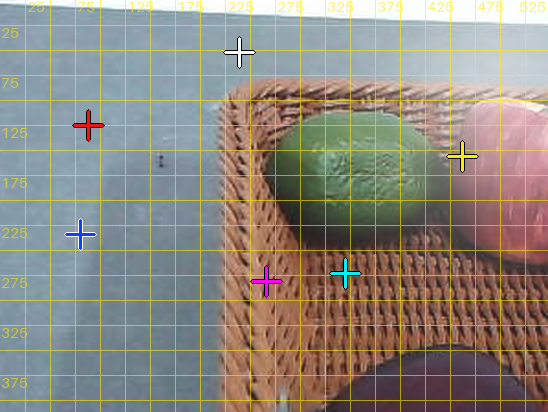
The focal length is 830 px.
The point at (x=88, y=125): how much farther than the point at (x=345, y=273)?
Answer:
151 mm
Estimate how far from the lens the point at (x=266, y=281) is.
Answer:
269 mm
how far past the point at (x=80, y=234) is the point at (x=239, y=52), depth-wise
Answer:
244 mm
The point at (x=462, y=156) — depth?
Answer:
361 mm
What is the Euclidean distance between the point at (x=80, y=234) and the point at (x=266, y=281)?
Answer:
162 mm
